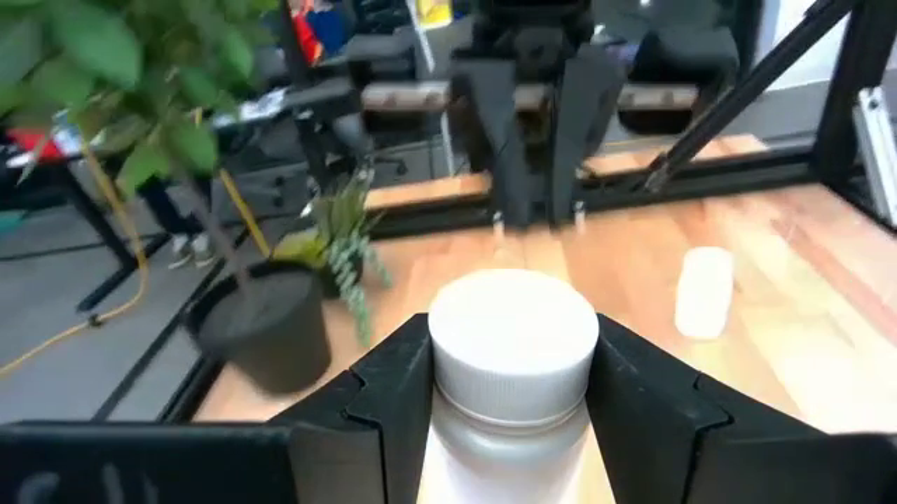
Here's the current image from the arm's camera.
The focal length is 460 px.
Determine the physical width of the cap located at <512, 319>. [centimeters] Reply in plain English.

roughly 3.1 centimetres

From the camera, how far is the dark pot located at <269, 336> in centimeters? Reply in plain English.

Somewhere near 37.5 centimetres.

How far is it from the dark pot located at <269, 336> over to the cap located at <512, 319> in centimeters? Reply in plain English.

Roughly 33.0 centimetres in a straight line.

